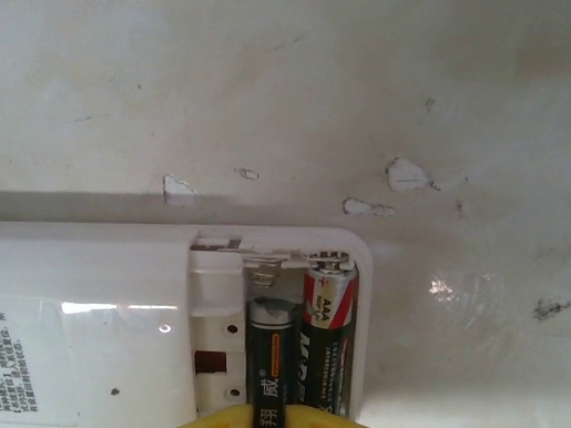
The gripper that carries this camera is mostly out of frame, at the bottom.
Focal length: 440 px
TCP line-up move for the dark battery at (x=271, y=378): left by 0.0 inches, up by 0.5 inches
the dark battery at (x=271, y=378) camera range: 3.5 inches
